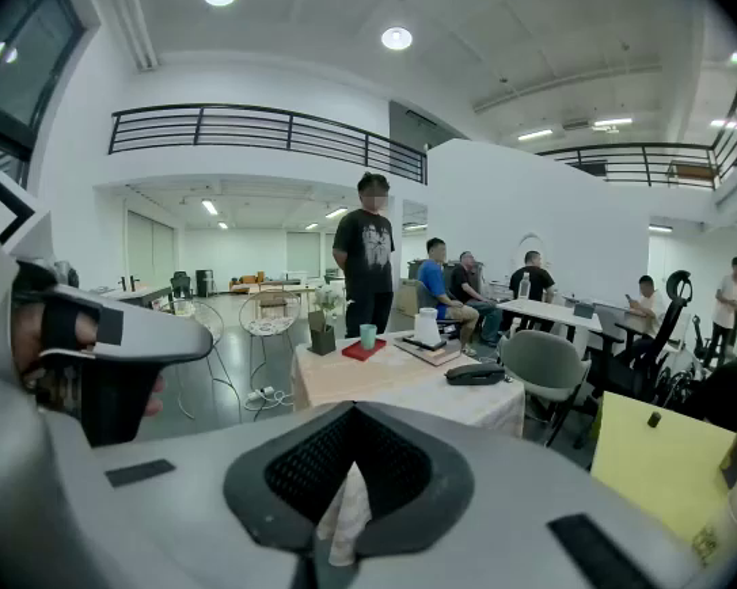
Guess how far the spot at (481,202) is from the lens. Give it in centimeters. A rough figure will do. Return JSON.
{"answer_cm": 319}
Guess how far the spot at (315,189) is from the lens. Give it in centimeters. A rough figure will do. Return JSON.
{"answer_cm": 339}
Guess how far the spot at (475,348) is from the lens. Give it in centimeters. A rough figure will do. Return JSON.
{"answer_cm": 228}
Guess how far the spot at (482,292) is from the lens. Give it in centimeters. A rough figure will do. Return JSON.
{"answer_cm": 297}
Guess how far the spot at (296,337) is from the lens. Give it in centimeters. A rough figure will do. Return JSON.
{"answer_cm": 261}
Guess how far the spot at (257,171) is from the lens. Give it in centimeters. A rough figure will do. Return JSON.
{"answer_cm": 249}
